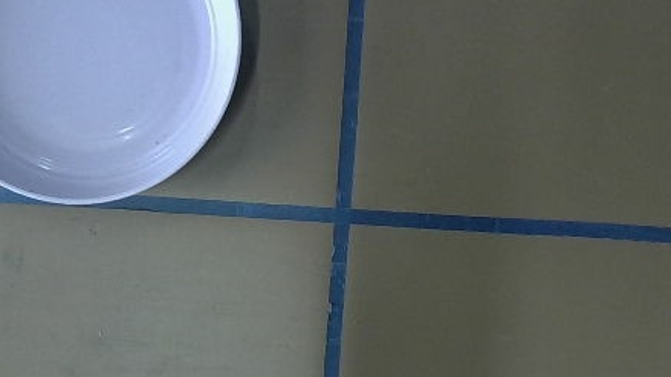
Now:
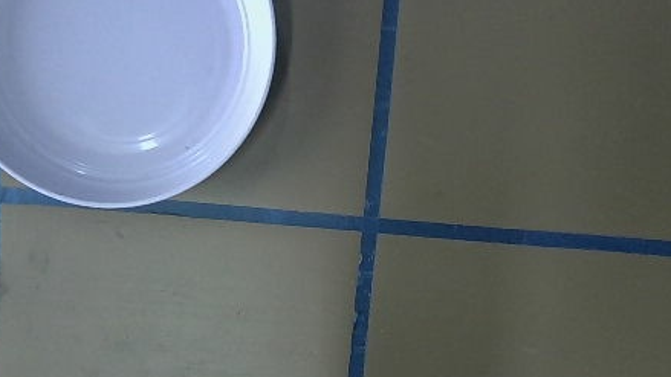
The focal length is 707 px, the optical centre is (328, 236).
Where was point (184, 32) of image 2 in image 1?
[151, 28]
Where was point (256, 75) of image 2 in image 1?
[222, 69]
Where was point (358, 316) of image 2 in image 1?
[332, 308]
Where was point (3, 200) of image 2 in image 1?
out of view
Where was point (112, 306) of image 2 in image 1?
[87, 302]
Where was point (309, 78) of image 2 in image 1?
[277, 71]
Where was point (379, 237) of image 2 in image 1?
[352, 228]
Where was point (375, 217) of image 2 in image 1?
[347, 208]
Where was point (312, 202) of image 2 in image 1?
[284, 194]
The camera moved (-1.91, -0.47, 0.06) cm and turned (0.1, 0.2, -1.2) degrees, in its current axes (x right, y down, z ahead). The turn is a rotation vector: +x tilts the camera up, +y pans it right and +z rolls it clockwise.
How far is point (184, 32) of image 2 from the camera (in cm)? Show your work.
Match in image 1: (151, 28)
Lens distortion: small
Corrected for the turn = (151, 28) rotated by (-0.1, -0.2, 1.2) degrees = (153, 25)
Disparity in x = 153 - 184 = -31 px
Pixels from centre = 153 - 328 = -175 px
Depth = (focal length · move right - pixels from centre · move ahead) / disparity = (707 · (-1.91) - (-175) · 0.06) / (-31) = (-1350.37 - (-10.5)) / (-31) = -1339.87 / (-31) = 43.2 cm
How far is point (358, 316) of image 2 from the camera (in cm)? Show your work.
Match in image 1: (332, 308)
Lens distortion: small
Corrected for the turn = (332, 308) rotated by (-0.1, -0.2, 1.2) degrees = (328, 309)
Disparity in x = 328 - 358 = -30 px
Pixels from centre = 328 - 328 = 0 px
Depth = (focal length · move right - pixels from centre · move ahead) / disparity = (707 · (-1.91) - 0 · 0.06) / (-30) = (-1350.37 - 0) / (-30) = -1350.37 / (-30) = 45.0 cm
